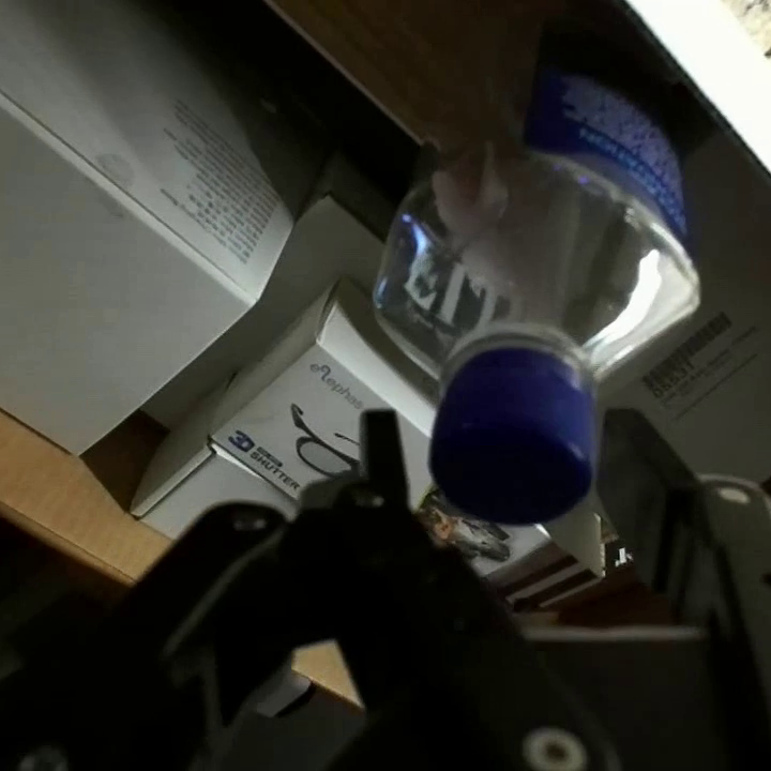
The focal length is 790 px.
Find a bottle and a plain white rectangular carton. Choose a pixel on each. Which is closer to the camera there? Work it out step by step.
Bottle: at (538, 276), depth: about 16.3 cm
Plain white rectangular carton: at (47, 231), depth: about 28.7 cm
Compare the depths: 16.3 < 28.7
Closer: bottle
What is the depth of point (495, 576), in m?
0.366
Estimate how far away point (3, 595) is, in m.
2.466
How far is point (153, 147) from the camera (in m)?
0.290
